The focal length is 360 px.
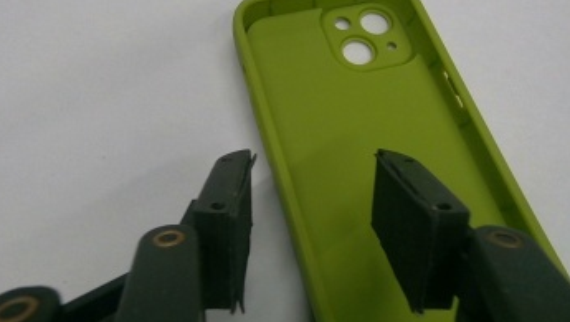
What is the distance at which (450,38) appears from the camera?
0.155 m

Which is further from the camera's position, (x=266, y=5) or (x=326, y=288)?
(x=266, y=5)

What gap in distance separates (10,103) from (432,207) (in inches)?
5.70

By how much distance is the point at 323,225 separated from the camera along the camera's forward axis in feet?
0.394

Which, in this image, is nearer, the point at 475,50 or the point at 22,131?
the point at 22,131

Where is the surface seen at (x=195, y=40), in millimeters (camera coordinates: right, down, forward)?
(-36, -49, 145)

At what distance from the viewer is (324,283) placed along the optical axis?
11.3cm

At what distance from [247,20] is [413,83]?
71mm

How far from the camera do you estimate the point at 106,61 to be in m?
0.138

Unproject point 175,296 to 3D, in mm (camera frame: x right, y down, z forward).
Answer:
(-16, 20, 53)

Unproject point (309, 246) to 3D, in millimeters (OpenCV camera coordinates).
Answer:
(7, 26, 109)

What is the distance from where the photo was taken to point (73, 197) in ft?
0.384

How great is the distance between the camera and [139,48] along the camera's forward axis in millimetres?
141

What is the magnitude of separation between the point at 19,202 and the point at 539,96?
0.198 metres

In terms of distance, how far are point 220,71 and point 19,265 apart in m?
0.094

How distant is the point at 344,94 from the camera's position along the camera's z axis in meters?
0.139

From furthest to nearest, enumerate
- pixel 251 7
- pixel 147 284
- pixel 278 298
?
1. pixel 251 7
2. pixel 278 298
3. pixel 147 284

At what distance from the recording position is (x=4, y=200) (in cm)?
11.5

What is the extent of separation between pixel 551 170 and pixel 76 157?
17.2 centimetres

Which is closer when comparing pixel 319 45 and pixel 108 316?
pixel 108 316

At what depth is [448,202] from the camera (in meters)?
0.072

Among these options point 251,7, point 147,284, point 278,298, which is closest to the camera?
point 147,284

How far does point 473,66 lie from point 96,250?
0.158m
